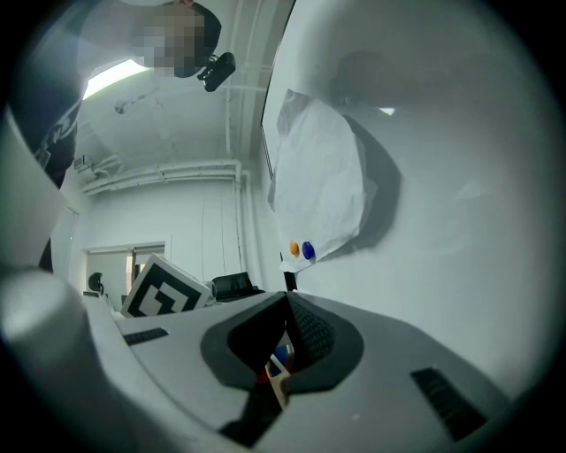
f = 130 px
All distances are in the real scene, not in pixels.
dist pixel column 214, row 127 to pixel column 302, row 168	2.764 metres
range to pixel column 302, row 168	0.173 metres
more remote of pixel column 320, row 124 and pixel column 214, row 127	pixel column 214, row 127
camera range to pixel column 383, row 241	0.092 metres
